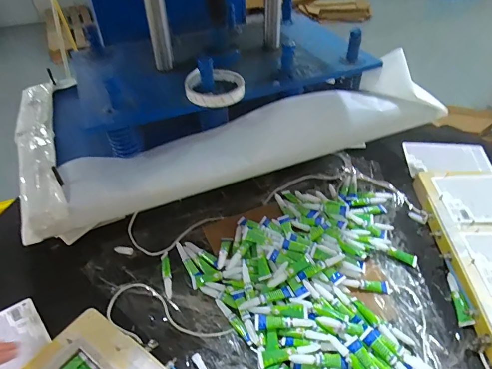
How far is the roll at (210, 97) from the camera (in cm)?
54.8
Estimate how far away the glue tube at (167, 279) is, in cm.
57.7
